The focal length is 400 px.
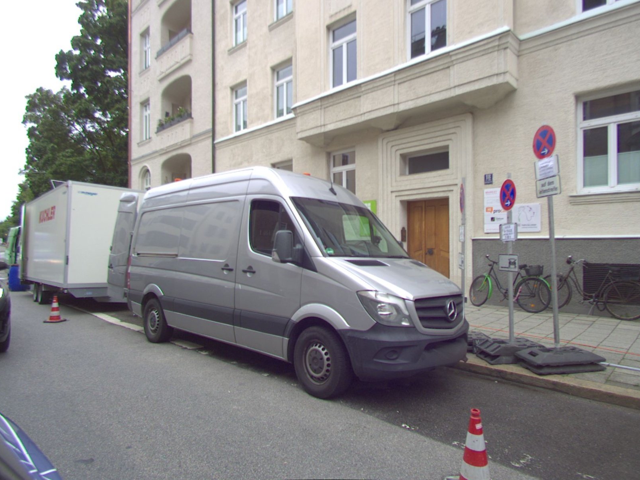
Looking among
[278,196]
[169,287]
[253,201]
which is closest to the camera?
[278,196]

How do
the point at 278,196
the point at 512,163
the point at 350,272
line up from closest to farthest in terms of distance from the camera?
the point at 350,272 → the point at 278,196 → the point at 512,163

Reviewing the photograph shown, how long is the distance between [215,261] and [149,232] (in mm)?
2252

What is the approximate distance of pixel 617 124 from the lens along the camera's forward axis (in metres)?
7.64

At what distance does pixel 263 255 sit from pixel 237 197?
974 millimetres

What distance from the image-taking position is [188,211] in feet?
19.7

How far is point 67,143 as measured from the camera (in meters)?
39.3

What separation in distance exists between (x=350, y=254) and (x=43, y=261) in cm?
987

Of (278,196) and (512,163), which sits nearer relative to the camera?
(278,196)

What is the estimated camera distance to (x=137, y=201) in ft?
24.7

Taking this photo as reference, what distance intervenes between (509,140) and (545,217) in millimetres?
1850

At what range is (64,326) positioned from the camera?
25.6ft

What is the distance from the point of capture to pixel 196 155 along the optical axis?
19.0 meters

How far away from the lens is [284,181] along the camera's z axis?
4.68 m

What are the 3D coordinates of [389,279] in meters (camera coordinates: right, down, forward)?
(0.65, 0.36, 3.72)

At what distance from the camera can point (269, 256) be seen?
4579 mm

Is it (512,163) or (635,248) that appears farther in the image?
(512,163)

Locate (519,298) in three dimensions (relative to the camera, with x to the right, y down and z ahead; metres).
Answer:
(4.21, 1.19, 8.31)

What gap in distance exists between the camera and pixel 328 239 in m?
4.16

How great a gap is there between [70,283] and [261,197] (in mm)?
6393

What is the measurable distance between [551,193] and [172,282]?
5.30 metres

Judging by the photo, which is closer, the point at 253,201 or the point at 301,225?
the point at 301,225

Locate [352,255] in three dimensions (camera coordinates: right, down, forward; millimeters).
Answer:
(329, 152, 4060)
